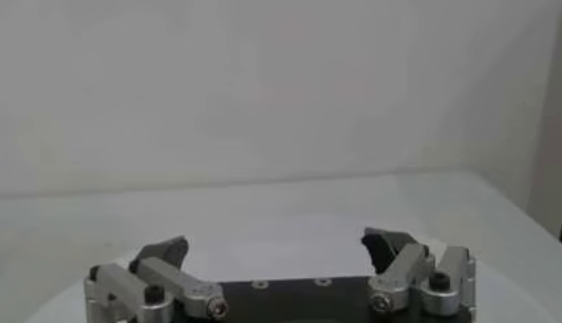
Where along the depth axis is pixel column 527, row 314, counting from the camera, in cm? It's 27.5 cm away.
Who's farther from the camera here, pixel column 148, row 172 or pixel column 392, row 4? Pixel column 148, row 172.
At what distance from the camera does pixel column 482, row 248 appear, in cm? 38.3 cm from the camera.
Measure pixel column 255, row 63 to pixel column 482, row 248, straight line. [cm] About 31.0 cm apart.
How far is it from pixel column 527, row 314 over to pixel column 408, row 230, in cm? roughly 15.1 cm
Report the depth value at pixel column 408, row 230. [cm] 42.1 cm.
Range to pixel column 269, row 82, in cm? Pixel column 269, row 82 sits about 52.8 cm away.
